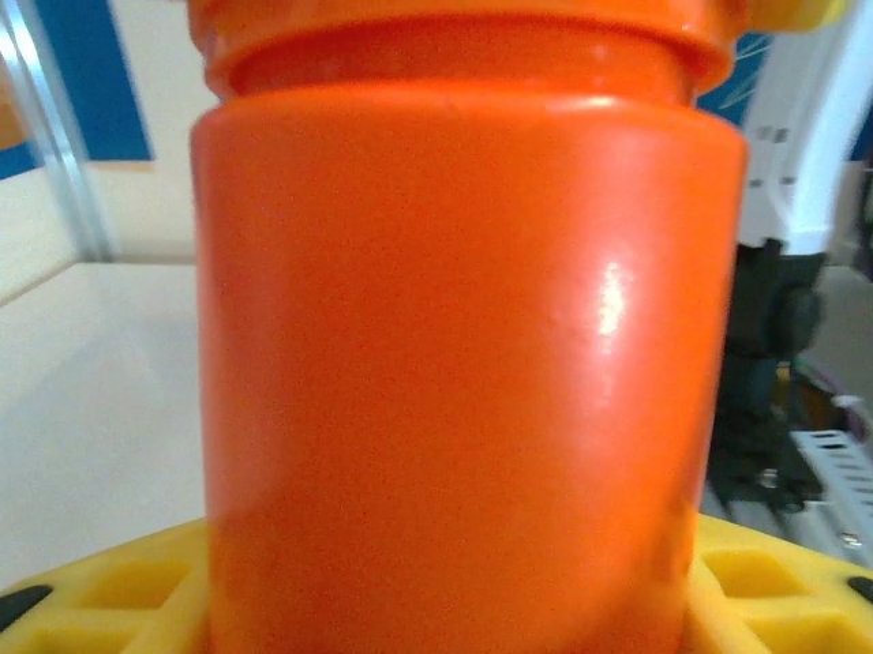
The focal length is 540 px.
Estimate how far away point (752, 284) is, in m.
0.343
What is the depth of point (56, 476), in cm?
38.8
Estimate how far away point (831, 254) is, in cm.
64.1
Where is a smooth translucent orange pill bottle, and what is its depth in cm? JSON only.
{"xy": [468, 203], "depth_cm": 4.7}
